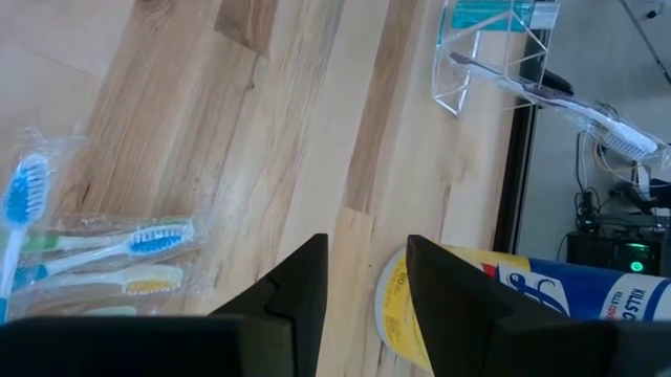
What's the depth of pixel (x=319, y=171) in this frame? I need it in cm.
roughly 26.8 cm
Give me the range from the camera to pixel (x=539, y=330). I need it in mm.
roughly 45 mm
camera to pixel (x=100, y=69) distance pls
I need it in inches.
roughly 7.4 in
